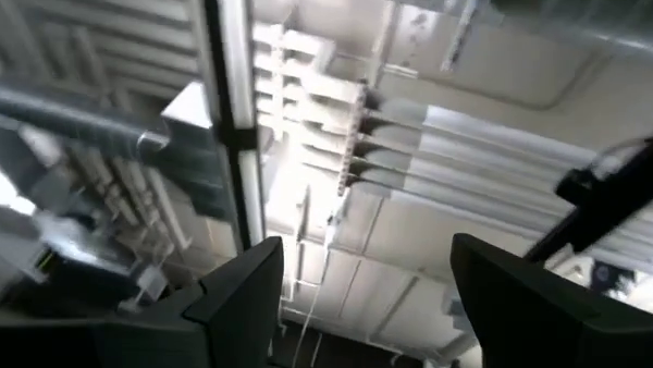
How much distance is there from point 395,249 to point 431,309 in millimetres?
1042

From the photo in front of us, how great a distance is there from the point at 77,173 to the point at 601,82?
11.983 ft

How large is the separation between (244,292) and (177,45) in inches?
81.29

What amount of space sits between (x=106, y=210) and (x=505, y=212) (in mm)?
3212

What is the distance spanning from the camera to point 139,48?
189.6 cm

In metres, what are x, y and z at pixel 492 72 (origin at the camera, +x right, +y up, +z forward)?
(0.777, 0.521, 1.630)

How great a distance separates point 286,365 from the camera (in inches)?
164.90

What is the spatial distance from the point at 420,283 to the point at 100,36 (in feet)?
9.79

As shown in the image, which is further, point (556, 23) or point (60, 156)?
point (60, 156)

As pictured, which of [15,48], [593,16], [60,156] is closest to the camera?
[593,16]

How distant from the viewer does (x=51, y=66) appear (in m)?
2.06

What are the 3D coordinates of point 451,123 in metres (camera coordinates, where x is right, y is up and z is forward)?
(0.656, 0.317, 1.841)

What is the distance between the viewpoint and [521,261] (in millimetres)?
82

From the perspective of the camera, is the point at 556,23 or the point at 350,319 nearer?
the point at 556,23

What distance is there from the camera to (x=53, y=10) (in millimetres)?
1814

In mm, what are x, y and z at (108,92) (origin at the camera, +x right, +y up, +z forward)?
(-1312, 553, 2141)

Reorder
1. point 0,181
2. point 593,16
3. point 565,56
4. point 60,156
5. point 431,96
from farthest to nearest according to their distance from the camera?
point 60,156, point 0,181, point 431,96, point 565,56, point 593,16

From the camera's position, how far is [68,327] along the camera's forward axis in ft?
0.12

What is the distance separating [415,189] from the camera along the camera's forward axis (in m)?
2.23

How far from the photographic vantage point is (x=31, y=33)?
1.93 meters

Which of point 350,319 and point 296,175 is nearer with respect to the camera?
point 296,175

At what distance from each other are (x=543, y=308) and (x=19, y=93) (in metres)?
2.35

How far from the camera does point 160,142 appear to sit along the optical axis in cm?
186.1
